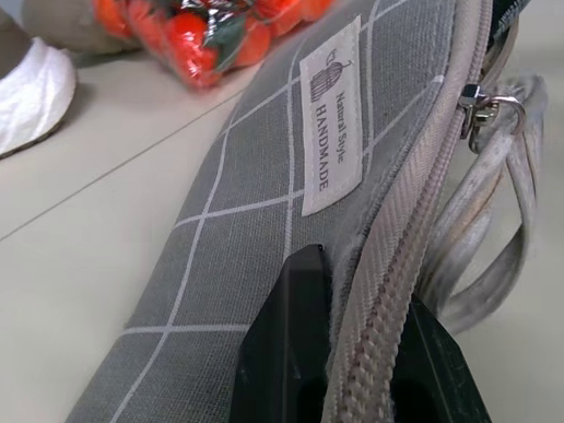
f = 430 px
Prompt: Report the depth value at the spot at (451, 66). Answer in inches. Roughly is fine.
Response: 3

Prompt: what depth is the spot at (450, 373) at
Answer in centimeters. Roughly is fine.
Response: 6

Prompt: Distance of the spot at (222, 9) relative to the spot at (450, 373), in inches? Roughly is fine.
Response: 10

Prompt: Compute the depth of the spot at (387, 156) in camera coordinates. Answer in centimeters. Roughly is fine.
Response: 8

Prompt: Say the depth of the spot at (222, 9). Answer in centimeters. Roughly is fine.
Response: 26

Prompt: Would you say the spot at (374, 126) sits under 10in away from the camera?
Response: yes

